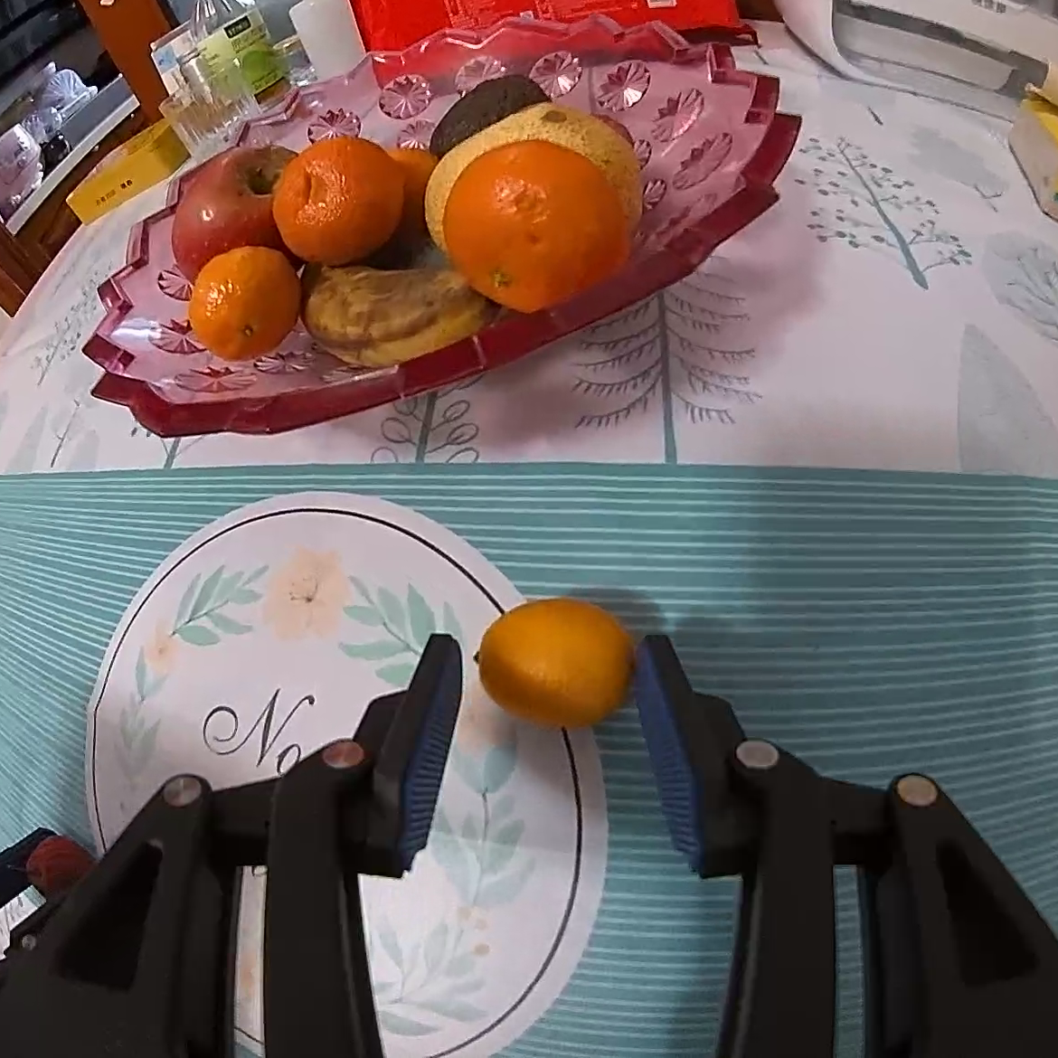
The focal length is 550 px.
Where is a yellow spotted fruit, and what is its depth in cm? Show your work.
Pixel: (557, 659)
Edges: (539, 723), (570, 598)
Size in the image = sqrt((570 - 539)^2 + (723 - 598)^2) = 129 px
Real size: about 3.0 cm
Depth = focal length * real size / size in the image = 550 * 3.0 / 129 = 12.8 cm
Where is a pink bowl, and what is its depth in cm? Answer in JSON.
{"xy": [713, 141], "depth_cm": 16.0}
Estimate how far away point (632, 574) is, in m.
0.150
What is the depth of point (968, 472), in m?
0.143
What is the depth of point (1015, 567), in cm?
12.7
